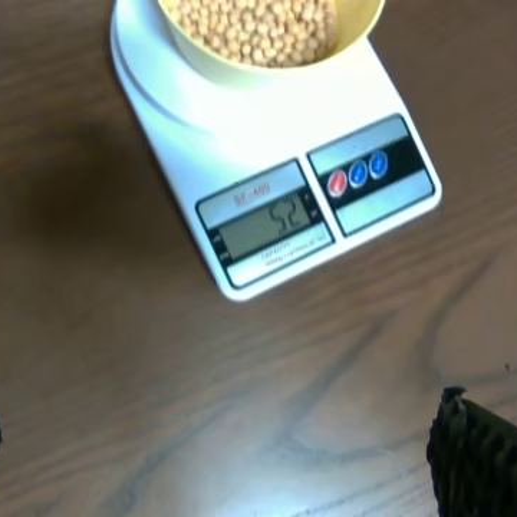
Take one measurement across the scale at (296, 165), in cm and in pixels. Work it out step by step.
Physical size ≈ 15.2 cm
Edges: (159, 161), (379, 57)
Apparent size = sqrt((379 - 159)^2 + (161 - 57)^2) = 243 px
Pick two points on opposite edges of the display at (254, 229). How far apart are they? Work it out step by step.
Physical size ≈ 5.1 cm
Edges: (225, 243), (304, 207)
Apparent size = sqrt((304 - 225)^2 + (243 - 207)^2) = 87 px
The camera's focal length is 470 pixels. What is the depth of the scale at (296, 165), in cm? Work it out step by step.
Distance from the camera = focal length * physical size / apparent size = 470 * 15.2 / 243 = 29.4 cm
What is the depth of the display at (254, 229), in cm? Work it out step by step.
Distance from the camera = focal length * physical size / apparent size = 470 * 5.1 / 87 = 27.6 cm
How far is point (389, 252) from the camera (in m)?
0.293
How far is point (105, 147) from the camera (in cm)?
28.9
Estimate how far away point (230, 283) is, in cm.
26.5
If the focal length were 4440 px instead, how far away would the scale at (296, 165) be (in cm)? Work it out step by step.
Distance from the camera = focal length * physical size / apparent size = 4440 * 15.2 / 243 = 277.7 cm
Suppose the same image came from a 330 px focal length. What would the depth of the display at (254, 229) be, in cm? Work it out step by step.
Distance from the camera = focal length * physical size / apparent size = 330 * 5.1 / 87 = 19.3 cm
